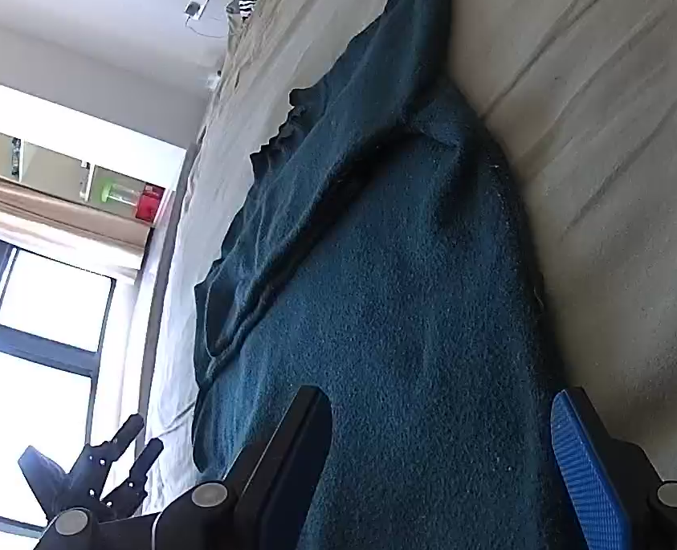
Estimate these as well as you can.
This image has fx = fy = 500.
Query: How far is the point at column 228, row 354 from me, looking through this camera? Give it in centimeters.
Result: 49.6 centimeters
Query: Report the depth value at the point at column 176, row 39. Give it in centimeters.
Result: 219.4 centimeters
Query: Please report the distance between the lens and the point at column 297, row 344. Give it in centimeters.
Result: 34.8 centimeters
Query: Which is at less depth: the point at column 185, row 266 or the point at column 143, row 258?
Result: the point at column 185, row 266
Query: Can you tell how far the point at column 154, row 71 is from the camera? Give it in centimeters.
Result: 234.6 centimeters
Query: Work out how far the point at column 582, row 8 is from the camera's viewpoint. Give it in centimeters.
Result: 18.3 centimeters
